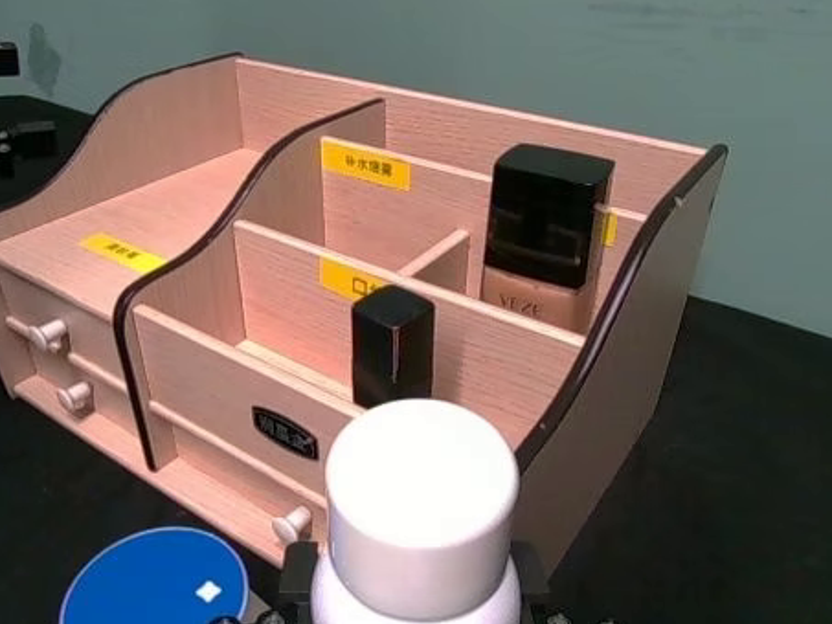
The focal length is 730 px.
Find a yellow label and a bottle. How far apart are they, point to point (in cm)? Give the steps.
Yellow label: pixel (368, 166), depth: about 32.6 cm
Bottle: pixel (548, 189), depth: about 24.2 cm
Difference in the image plane: about 6.8 cm
Depth difference = 32.6 - 24.2 = 8.4 cm
Straight-line distance = sqrt(difference in the image plane^2 + depth difference^2) = sqrt(6.8^2 + 8.4^2) = 10.8 cm
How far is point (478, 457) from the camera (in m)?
0.127
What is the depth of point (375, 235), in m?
0.342
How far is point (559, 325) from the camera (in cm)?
26.6
